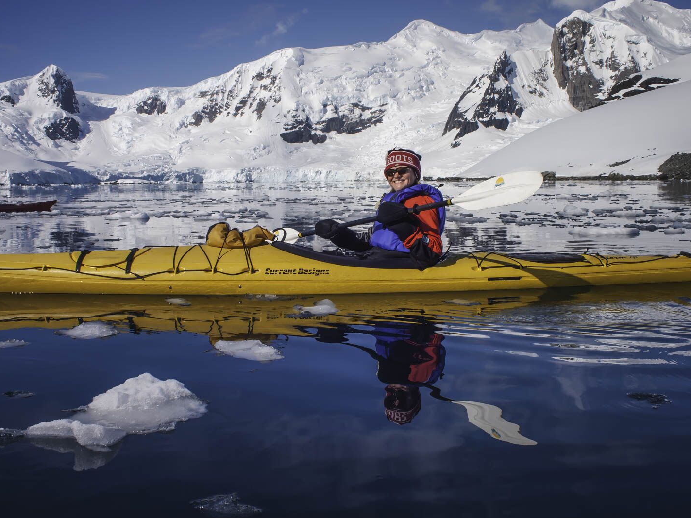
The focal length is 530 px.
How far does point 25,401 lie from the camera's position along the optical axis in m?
2.33

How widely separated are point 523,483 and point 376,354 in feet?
4.47

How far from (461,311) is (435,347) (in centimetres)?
104

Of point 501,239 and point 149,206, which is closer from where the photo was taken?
point 501,239

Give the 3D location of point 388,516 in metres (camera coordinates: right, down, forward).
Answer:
(0.12, 0.75, 1.56)

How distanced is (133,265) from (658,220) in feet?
29.2

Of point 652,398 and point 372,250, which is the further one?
point 372,250

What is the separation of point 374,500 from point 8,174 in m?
71.2

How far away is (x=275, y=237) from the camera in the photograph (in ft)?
16.6

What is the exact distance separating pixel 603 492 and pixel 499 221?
10.2 meters

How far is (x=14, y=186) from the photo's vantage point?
56952 millimetres

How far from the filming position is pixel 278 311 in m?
4.11

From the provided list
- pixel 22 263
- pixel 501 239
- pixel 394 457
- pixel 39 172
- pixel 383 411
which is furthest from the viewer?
pixel 39 172

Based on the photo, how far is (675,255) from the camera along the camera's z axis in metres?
5.25

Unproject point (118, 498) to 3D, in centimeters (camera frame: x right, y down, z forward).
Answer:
(-70, 74, 163)

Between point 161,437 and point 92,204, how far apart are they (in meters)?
19.8

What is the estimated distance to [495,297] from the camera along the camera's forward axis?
462 cm

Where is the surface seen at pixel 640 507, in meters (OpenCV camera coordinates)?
(0.87, 0.73, 1.59)

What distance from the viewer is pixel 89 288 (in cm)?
465

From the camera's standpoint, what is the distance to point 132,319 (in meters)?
3.95

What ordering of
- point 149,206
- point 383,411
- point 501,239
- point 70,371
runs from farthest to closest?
point 149,206, point 501,239, point 70,371, point 383,411

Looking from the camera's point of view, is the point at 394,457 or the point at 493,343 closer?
the point at 394,457

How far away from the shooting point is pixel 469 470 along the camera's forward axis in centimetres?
178
